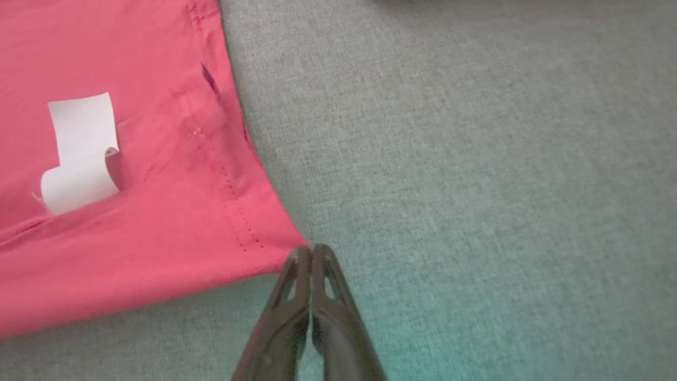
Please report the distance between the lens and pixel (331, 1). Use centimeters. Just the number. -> 19.9
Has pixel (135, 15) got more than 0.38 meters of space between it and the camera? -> No
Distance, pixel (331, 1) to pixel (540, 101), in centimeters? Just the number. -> 11.9
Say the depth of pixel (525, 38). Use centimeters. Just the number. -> 18.2
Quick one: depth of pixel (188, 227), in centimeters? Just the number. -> 12.2
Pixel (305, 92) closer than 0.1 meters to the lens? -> No
